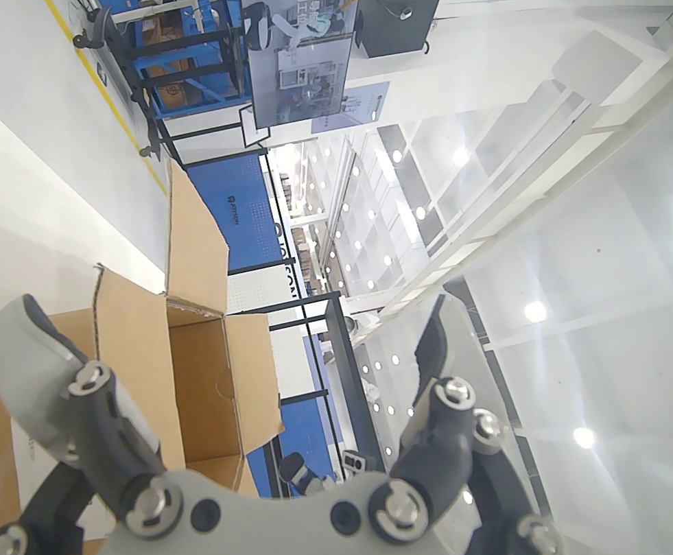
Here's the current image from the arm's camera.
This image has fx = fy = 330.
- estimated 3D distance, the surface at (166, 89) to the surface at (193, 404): 319 centimetres
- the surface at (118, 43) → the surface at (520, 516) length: 289 centimetres
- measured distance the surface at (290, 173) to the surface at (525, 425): 610 centimetres
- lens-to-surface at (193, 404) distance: 46 centimetres
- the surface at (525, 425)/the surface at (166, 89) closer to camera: the surface at (166, 89)
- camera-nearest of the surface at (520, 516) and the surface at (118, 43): the surface at (520, 516)
